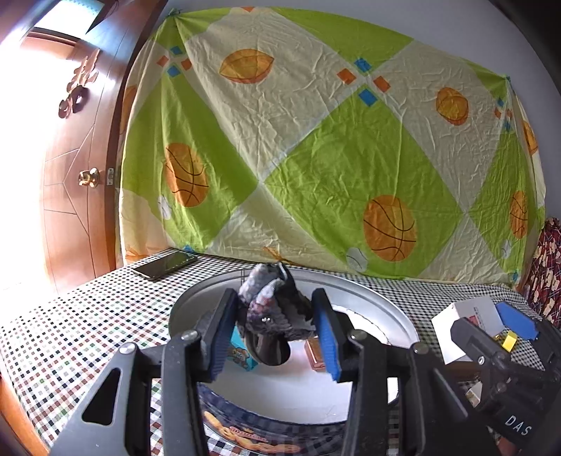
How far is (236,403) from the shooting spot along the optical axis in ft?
0.500

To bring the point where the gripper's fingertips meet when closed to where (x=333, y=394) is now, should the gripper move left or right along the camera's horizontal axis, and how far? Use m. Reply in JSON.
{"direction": "right", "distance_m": 0.060}

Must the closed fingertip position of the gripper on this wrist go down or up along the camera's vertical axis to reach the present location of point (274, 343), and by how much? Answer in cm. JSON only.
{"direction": "down", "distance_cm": 2.5}

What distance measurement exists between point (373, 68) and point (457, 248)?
1.723 ft

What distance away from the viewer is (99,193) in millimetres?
502

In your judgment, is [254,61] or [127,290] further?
[254,61]

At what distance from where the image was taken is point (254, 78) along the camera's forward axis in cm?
41.1

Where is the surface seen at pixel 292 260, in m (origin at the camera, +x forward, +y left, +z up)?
(0.533, -0.045, -0.051)

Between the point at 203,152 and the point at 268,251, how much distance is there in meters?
0.297

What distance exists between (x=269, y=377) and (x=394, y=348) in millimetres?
166

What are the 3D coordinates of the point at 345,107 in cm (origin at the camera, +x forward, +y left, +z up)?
(40.1, -16.1, 30.2)

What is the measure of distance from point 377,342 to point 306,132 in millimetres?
455

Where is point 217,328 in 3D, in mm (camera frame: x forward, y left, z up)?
(84, 24, -38)

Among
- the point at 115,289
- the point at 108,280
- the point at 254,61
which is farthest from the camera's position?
the point at 254,61

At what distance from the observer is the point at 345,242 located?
1.618 ft

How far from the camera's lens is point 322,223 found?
1.595 feet

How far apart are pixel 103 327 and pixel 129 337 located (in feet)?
0.164

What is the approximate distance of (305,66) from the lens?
388 millimetres

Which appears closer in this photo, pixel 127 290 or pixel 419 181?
pixel 127 290

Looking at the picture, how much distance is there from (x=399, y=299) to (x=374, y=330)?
18.5 centimetres

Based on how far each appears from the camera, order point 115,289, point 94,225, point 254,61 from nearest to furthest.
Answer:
point 115,289
point 254,61
point 94,225

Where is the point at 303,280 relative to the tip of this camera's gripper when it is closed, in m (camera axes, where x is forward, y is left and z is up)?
(0.206, -0.047, -0.030)

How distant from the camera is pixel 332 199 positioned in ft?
1.505

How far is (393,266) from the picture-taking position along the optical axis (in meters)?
0.486

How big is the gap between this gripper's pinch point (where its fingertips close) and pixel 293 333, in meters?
0.028

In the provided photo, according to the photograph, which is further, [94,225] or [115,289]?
[94,225]

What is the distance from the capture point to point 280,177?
46.9cm
